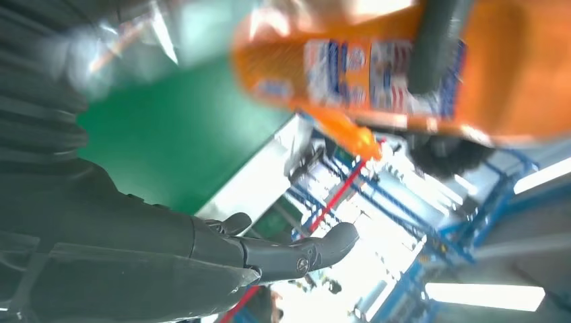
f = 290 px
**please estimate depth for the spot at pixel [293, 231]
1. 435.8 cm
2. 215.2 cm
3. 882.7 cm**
2.

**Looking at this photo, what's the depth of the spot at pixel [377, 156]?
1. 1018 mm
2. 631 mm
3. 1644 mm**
2.

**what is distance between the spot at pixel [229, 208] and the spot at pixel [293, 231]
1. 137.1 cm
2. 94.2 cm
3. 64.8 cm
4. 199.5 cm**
1.

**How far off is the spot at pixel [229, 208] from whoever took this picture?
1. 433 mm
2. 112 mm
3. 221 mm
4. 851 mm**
4.

